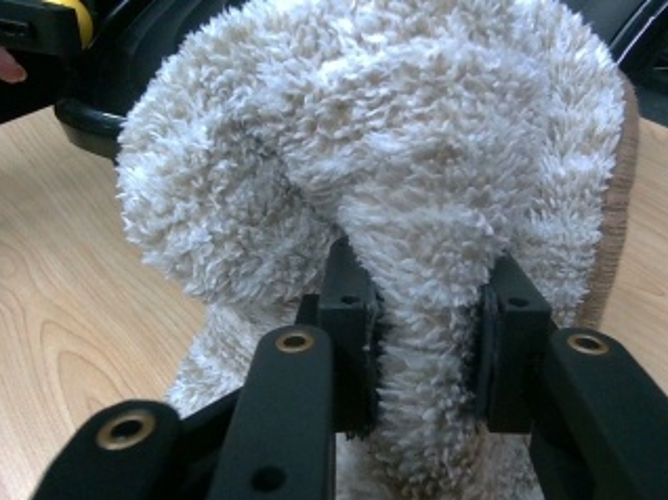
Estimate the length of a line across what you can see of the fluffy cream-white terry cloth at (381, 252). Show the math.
Real size ≈ 10.8 cm
Opposite edges: (143, 252), (595, 252)
Size in the image = 595 - 143 = 452 px
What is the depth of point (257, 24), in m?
0.093
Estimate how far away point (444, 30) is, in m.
0.089
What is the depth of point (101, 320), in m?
0.276
